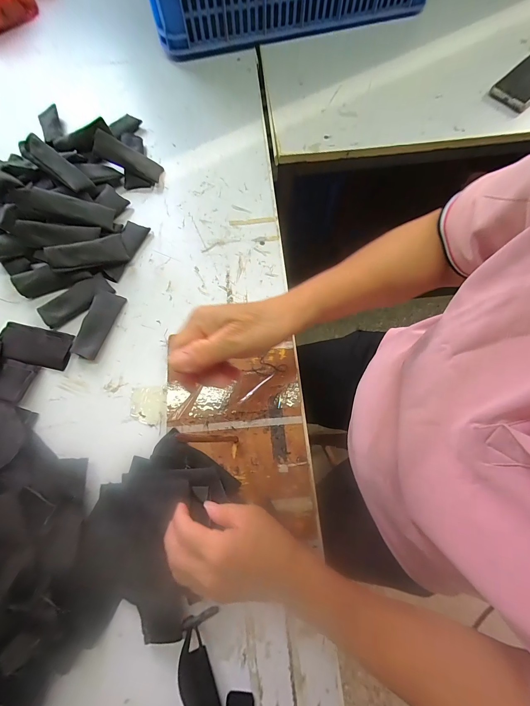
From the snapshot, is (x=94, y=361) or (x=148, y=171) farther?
(x=148, y=171)

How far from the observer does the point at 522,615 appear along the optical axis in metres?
0.184

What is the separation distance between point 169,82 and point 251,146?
25.2 centimetres

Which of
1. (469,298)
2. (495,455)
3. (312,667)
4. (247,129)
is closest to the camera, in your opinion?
(495,455)

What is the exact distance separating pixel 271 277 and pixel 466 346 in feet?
0.994

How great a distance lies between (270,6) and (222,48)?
4.42 inches

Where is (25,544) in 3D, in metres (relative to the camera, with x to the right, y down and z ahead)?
(-0.244, 0.195, 0.307)

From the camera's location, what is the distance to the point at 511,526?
0.202 meters

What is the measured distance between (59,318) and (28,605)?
339 mm

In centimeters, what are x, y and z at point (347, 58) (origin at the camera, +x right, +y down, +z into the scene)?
(18.6, -66.7, 68.4)

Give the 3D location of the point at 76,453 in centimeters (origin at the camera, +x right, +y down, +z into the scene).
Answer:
(-24.2, 12.8, 38.7)

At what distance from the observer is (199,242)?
19.51 inches

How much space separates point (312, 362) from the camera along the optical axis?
47.6cm

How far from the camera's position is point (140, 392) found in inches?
16.63

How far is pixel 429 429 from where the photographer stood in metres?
0.268

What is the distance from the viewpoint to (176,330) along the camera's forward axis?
0.447 meters

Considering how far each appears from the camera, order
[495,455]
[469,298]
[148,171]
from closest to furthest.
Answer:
[495,455]
[469,298]
[148,171]

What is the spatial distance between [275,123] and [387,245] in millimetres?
430

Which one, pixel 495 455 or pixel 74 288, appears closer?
pixel 495 455

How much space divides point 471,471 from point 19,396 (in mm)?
525

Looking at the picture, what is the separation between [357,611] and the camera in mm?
247

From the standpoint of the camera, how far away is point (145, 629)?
13.18 inches
